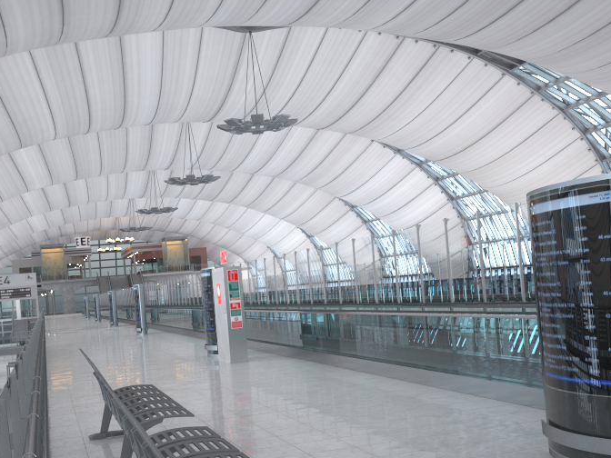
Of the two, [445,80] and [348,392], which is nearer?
[348,392]

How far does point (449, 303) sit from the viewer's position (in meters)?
12.0

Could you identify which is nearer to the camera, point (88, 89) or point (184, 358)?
point (184, 358)

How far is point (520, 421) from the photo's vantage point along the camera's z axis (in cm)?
712

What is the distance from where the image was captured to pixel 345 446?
21.5 ft

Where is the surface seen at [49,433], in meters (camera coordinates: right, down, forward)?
(-2.71, 2.17, 8.35)

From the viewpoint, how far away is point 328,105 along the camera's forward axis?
47.9m

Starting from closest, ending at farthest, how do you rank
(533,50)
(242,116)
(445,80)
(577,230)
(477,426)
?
(577,230) → (477,426) → (533,50) → (445,80) → (242,116)

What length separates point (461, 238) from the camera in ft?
39.9

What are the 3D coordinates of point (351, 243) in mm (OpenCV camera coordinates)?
(926, 309, 16393)

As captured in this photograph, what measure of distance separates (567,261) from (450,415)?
2.87 m

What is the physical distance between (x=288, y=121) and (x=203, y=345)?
818 inches

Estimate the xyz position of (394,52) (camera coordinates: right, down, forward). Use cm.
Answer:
(474, -947, 4406)

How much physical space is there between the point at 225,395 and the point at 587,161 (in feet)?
145

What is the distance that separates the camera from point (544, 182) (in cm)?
5187

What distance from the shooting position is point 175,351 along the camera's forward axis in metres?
19.4

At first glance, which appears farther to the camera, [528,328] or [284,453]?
[528,328]

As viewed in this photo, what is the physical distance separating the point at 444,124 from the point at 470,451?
1756 inches

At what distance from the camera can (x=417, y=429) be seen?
23.3 feet

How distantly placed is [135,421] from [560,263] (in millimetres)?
3350

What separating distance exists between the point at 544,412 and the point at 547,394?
1.97 meters

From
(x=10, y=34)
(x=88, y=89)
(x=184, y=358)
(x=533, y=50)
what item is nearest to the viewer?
(x=184, y=358)

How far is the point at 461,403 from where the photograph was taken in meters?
8.30
